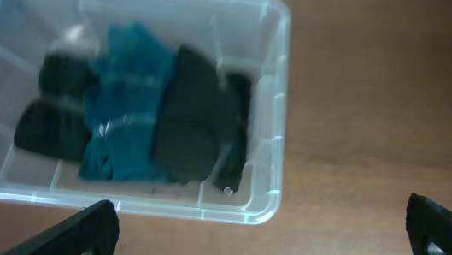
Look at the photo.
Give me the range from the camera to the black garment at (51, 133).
I'd say 37.0 centimetres.
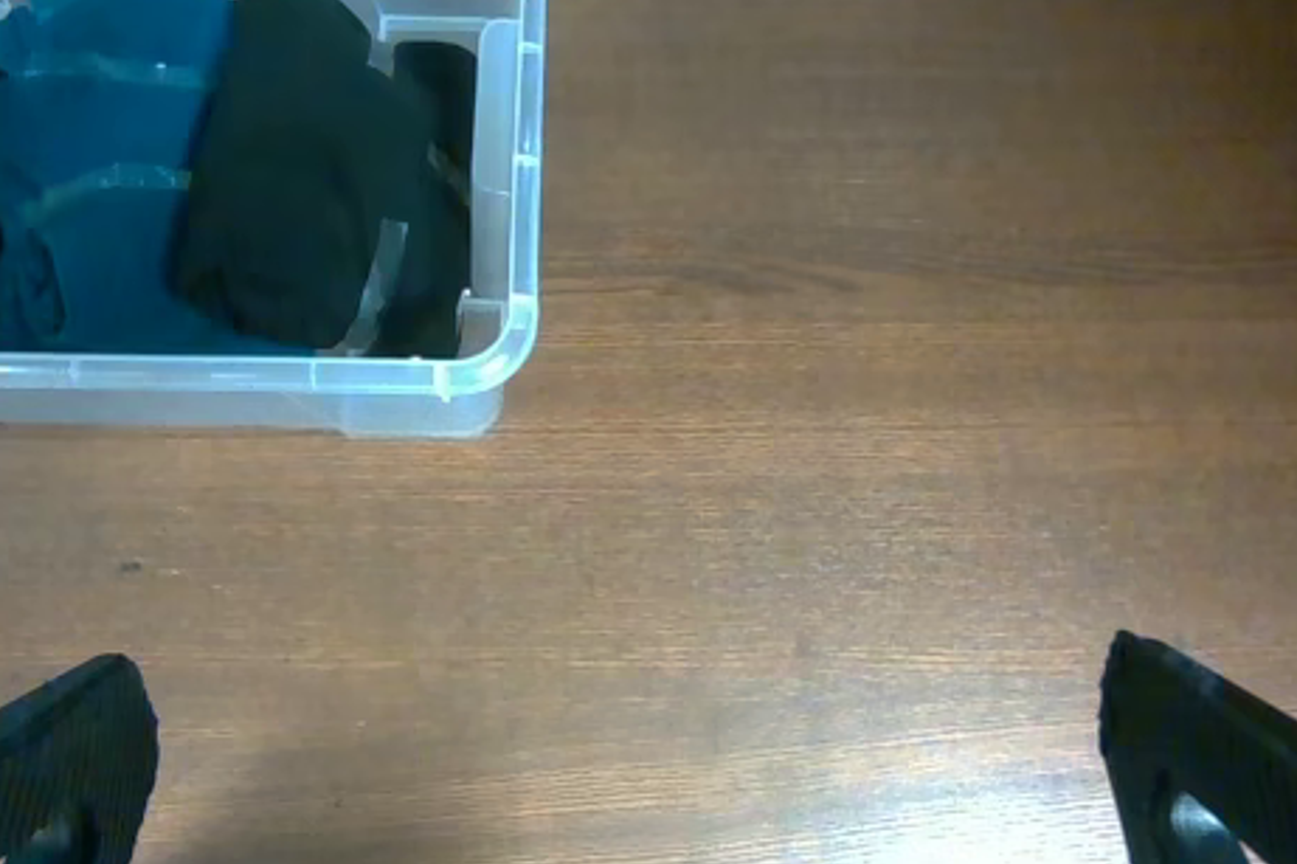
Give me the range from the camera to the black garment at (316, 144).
I'd say 36.8 centimetres.
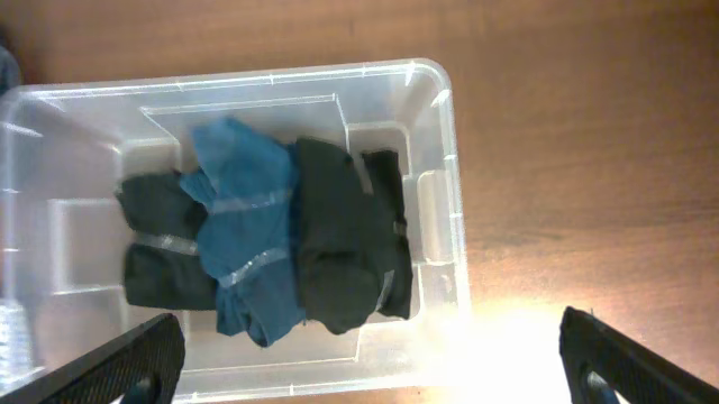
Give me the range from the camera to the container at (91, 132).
I'd say 38.9 centimetres.
